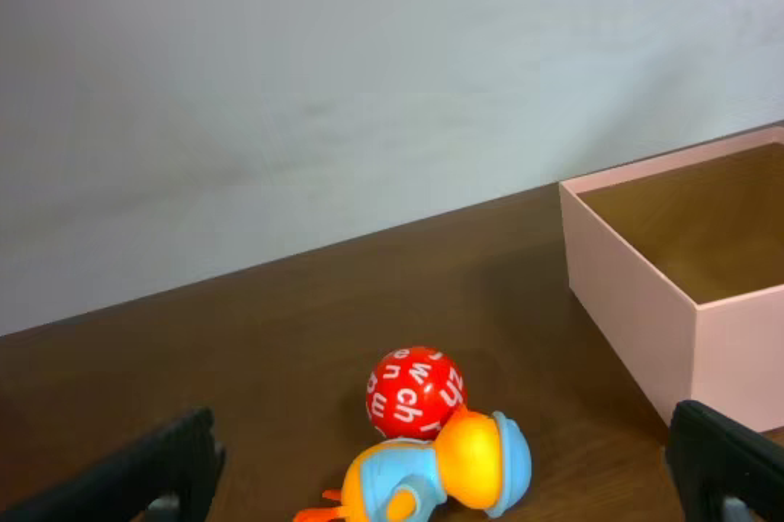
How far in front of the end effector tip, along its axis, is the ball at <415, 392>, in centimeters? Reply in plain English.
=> Projected onto the approach axis, the distance from the fingertips to the ball at <415, 392> comes to 15.3 cm.
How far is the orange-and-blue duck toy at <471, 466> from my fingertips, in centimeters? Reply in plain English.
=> The orange-and-blue duck toy at <471, 466> lies roughly 16.7 cm from the fingertips.
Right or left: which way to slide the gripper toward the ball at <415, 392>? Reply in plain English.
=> To reach the ball at <415, 392>, the hand has to go left.
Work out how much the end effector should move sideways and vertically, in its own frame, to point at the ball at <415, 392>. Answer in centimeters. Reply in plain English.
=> In the end effector's frame, pointing the fingers straight at the ball at <415, 392> calls for a shift of 2.0 cm to the left and 12.6 cm down.
